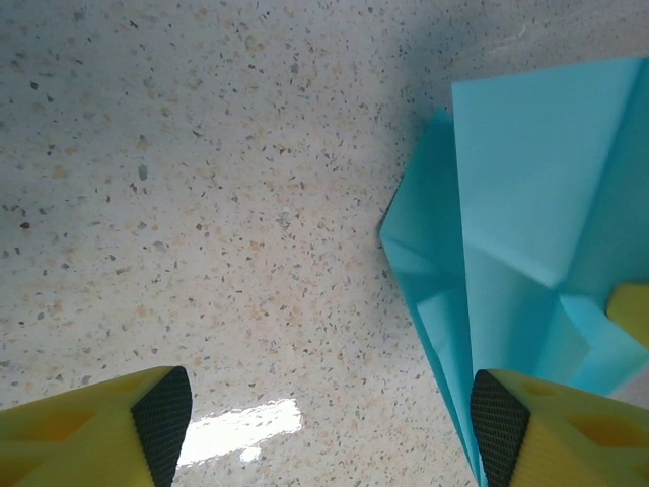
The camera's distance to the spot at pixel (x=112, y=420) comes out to 0.066 m.
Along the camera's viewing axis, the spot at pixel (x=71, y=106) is 0.133 m out.
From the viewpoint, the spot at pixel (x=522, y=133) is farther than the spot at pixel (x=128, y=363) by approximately 0.027 m.
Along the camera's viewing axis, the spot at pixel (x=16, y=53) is 0.124 m out.
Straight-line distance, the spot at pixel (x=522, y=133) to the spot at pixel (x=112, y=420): 0.184 m.
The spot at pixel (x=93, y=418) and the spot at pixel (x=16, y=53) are 0.121 m apart.
